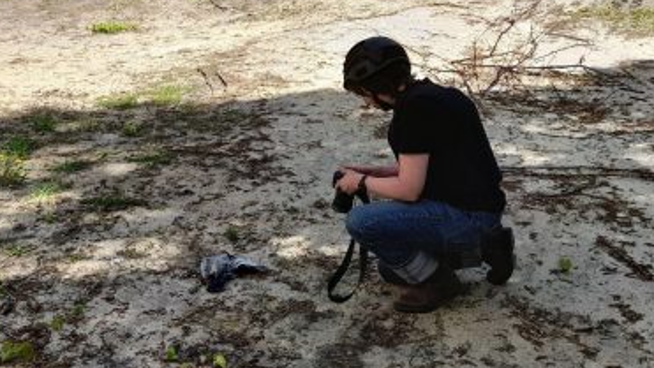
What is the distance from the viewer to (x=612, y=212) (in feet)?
16.7

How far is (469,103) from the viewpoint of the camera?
135 inches

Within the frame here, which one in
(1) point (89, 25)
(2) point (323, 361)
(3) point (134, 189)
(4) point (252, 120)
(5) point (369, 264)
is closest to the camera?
(2) point (323, 361)

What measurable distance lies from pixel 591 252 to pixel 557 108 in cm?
292

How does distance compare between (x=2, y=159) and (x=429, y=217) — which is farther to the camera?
(x=2, y=159)

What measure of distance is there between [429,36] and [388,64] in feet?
20.3

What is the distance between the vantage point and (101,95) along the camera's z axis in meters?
7.62

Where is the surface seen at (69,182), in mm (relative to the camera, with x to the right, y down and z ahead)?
(-1958, -12, 5416)

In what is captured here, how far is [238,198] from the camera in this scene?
17.1 ft

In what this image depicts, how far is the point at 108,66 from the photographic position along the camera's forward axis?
28.9 ft

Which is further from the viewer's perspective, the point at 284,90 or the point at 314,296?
the point at 284,90

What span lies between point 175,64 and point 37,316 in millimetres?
5526

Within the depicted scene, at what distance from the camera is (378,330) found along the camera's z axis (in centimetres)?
379

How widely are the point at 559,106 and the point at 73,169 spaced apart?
453cm

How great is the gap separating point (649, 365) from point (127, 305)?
2575mm

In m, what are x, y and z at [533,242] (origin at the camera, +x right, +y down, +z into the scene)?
(1.25, 0.36, 4.70)

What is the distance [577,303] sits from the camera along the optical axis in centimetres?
406

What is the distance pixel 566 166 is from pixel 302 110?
242cm

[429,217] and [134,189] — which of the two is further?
[134,189]

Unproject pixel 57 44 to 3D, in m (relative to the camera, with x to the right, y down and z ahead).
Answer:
(-3.76, -1.95, 9.90)

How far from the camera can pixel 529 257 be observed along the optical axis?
4521mm

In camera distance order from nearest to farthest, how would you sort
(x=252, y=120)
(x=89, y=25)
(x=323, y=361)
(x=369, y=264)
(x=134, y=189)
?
1. (x=323, y=361)
2. (x=369, y=264)
3. (x=134, y=189)
4. (x=252, y=120)
5. (x=89, y=25)

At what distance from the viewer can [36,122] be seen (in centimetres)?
672
